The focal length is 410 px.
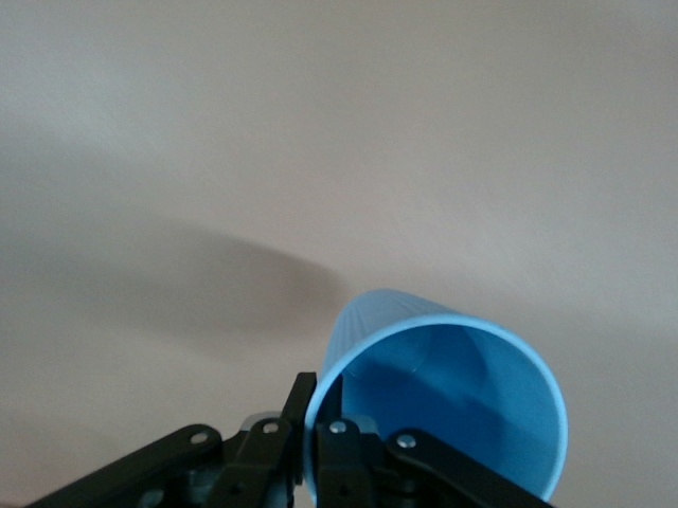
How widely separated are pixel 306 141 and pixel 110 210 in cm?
13.4

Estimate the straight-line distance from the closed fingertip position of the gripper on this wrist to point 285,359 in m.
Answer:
0.129

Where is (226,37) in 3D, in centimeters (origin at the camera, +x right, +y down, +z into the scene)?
(-7.4, -14.0, 25.9)

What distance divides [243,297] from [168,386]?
0.262 feet

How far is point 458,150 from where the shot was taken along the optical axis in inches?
11.41

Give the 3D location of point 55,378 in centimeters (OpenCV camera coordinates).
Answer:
(-18.9, 7.9, 26.8)

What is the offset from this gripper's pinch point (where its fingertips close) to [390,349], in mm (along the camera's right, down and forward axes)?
(36, -13, 55)

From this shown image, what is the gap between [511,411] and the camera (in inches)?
5.80

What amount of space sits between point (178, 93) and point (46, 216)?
0.114 m

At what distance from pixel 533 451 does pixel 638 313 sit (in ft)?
0.859

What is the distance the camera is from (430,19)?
27.6 centimetres

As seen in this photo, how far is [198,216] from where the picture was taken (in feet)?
0.885

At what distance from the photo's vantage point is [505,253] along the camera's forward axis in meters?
0.304

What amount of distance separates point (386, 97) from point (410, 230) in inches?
3.62

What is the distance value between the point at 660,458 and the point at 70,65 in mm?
532

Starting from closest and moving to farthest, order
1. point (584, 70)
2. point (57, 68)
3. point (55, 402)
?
1. point (57, 68)
2. point (55, 402)
3. point (584, 70)

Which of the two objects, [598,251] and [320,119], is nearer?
[320,119]

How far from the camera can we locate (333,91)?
272mm

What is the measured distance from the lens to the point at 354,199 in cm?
28.3

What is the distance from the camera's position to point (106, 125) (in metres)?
0.255

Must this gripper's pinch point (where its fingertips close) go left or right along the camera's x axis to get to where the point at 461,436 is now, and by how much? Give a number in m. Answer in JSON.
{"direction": "right", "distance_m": 0.057}

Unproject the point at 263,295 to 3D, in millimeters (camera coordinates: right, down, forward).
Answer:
(-54, 26, 282)

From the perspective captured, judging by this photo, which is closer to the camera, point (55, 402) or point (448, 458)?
point (448, 458)

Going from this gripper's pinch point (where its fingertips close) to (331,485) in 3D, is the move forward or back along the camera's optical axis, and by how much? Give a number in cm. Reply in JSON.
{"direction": "back", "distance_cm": 7.7}

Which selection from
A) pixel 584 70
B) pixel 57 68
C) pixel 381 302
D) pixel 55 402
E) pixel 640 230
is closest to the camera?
pixel 381 302

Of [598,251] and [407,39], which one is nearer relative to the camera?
[407,39]

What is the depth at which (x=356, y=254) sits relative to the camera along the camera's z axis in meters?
0.288
